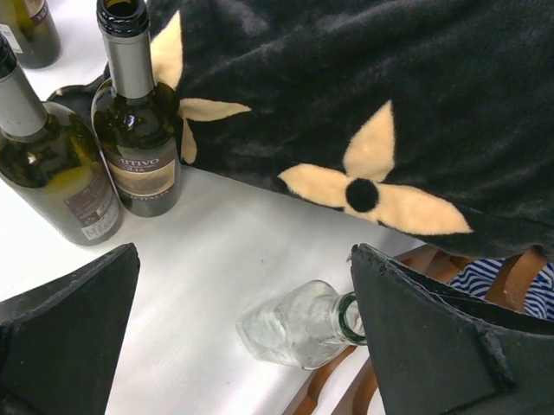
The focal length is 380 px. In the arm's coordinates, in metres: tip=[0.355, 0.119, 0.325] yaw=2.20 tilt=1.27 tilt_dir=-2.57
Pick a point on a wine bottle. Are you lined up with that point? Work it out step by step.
Wine bottle: at (21, 17)
Where the gripper would land, going straight down: (191, 318)
Gap right in the picture ≈ -0.219 m
Gap up in the picture ≈ 0.320 m
Picture right, in the arm's axes = (cos(yaw), sin(yaw)) = (cos(2.20), sin(2.20)) = (-0.589, 0.808)
Picture up, in the arm's axes = (-sin(yaw), cos(yaw)) = (-0.808, -0.589)
Move = gap right × picture right + gap up × picture up = -0.219 × (-0.589, 0.808) + 0.320 × (-0.808, -0.589) = (-0.130, -0.365) m
Goal = tip + move = (0.355, 0.119) + (-0.130, -0.365) = (0.225, -0.246) m
Length of the move = √((-0.130)² + (-0.365)²) = 0.387 m
Lined up (within 0.02 m)? 0.387 ≥ 0.02, so no
